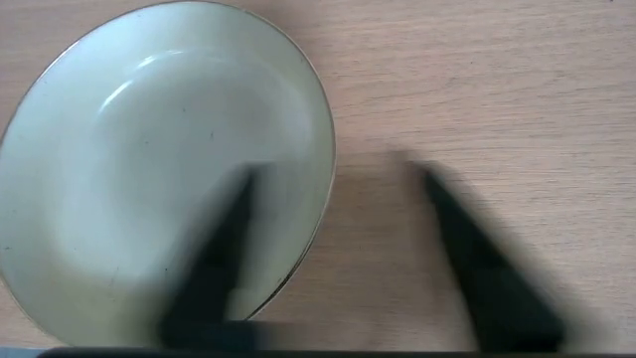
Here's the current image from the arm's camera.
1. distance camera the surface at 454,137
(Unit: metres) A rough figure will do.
0.15 m.
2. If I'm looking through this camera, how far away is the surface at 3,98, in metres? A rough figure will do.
0.20 m.
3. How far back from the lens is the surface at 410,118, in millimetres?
160 mm.
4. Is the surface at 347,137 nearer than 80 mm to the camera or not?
Nope.
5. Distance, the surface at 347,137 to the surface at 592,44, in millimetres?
124 mm.
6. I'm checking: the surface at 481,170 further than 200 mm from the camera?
Nope.
